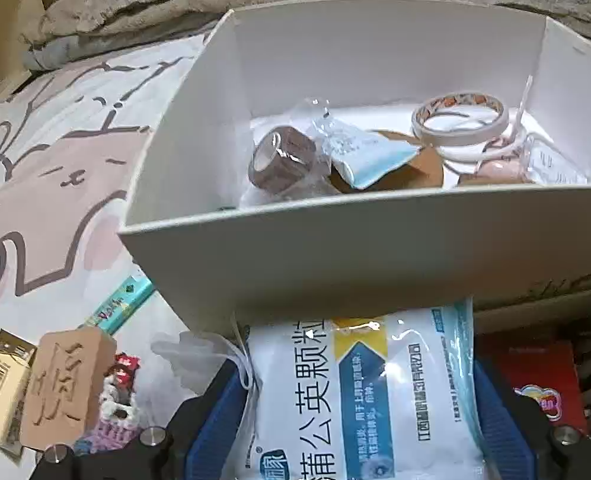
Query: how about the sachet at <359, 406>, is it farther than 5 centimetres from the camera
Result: yes
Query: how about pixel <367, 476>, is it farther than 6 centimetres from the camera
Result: yes
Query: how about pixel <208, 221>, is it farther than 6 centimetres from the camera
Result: yes
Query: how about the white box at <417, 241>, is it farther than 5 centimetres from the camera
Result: yes
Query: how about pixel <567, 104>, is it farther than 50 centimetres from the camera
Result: no
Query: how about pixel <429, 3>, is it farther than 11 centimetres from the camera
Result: yes
